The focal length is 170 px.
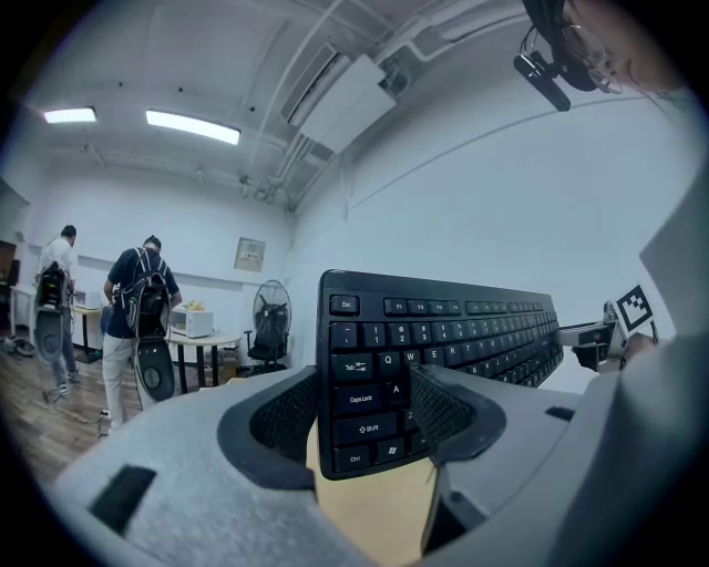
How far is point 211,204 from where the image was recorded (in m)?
2.043

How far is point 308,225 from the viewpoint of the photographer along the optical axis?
7.893 ft

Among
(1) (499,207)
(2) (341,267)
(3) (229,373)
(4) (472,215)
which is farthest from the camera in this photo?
(3) (229,373)

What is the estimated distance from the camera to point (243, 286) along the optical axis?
7.860 ft

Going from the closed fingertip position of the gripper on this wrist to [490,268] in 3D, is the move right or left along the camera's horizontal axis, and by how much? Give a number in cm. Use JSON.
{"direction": "right", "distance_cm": 59.2}

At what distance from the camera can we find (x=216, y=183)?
207.5cm

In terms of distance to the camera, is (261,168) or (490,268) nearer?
(490,268)

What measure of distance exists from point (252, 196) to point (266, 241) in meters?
0.897

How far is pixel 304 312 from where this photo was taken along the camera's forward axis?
2.090m

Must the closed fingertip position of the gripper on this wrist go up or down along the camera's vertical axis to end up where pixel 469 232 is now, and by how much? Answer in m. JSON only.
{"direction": "up", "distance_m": 0.319}

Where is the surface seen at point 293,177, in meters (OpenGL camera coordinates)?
(-1.040, 1.659, -2.261)

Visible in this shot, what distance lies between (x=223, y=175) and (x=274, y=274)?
1.854 metres

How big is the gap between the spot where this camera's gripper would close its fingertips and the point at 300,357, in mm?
2271

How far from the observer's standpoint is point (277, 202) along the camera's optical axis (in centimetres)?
278.9

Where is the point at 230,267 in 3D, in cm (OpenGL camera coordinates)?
(-203.2, 26.0, -226.7)

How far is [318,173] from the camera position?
6.884ft

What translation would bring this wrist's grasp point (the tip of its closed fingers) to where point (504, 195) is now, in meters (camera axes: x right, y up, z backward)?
(0.697, 0.485, -0.499)

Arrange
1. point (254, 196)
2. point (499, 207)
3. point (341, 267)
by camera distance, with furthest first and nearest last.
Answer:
point (254, 196) > point (341, 267) > point (499, 207)

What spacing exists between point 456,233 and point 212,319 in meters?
2.182

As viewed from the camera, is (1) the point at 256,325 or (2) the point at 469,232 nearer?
(2) the point at 469,232

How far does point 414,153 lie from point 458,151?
371mm

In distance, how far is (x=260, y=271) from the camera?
257.8 cm

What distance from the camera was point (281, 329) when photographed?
5.856 feet

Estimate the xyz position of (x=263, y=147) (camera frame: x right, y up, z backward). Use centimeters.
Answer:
(-130.3, 184.1, -170.8)

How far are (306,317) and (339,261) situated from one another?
35.22 inches

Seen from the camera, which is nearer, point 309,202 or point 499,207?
point 499,207

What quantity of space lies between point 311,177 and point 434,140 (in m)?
2.043
